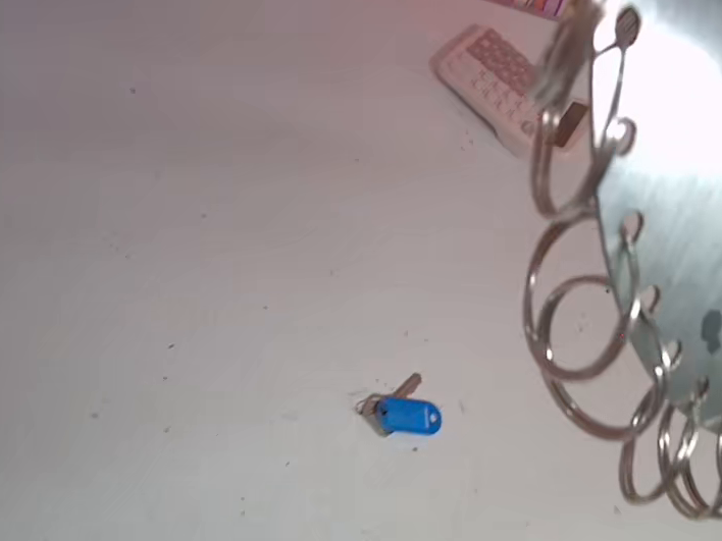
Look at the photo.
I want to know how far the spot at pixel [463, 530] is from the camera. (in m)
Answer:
0.440 metres
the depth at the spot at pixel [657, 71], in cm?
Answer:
7.8 centimetres
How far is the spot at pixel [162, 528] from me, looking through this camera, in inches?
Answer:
14.9 inches
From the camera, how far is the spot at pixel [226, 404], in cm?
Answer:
42.1 centimetres
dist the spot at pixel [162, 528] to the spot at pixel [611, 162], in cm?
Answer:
34.6 centimetres
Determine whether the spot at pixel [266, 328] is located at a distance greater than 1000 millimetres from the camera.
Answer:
No
